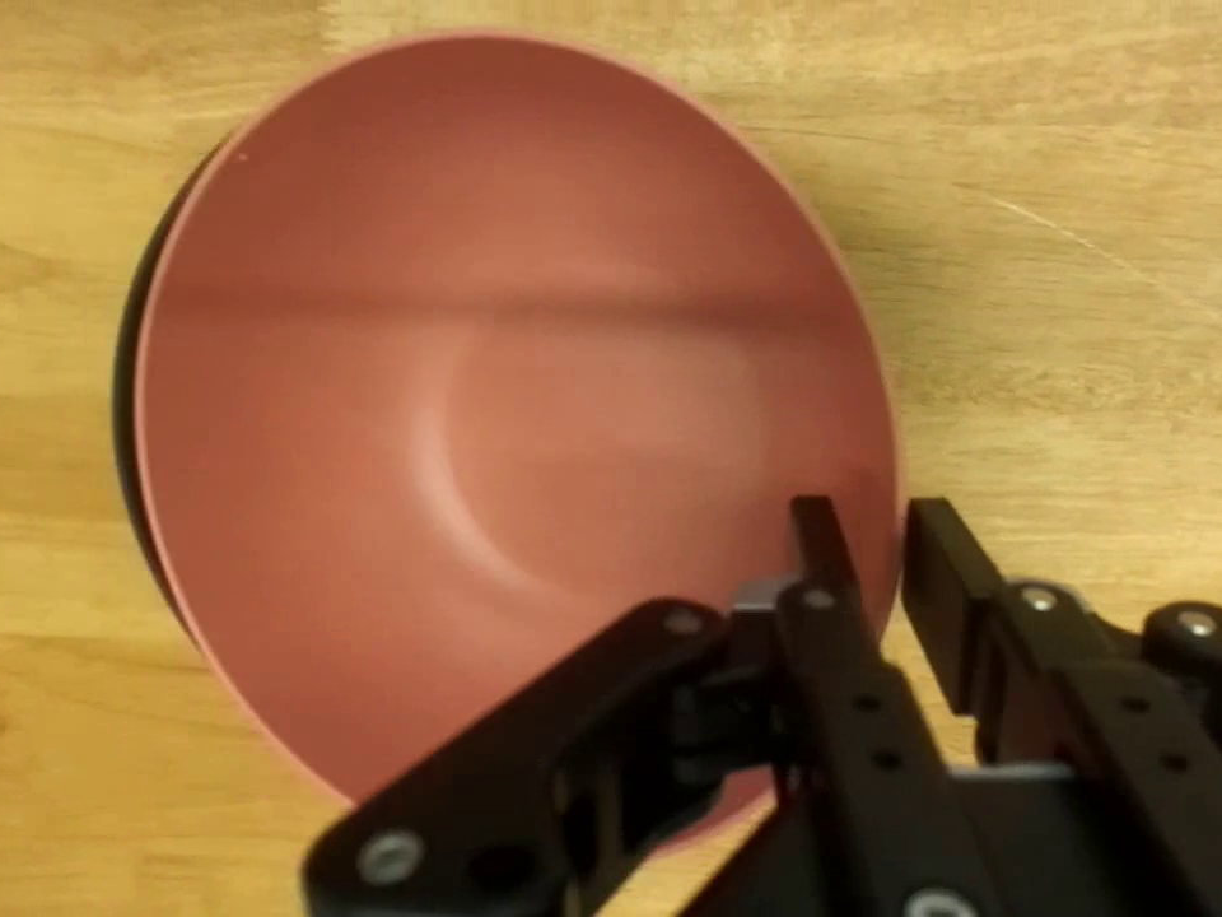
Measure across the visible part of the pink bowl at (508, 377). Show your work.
Physical size ≈ 16.5 cm
Edge pixels: (141, 497), (841, 269)
Size in the image = √((841 − 141)² + (497 − 269)²) = 736 px
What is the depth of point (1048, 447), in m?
0.26
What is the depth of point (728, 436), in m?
0.24
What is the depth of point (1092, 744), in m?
0.09
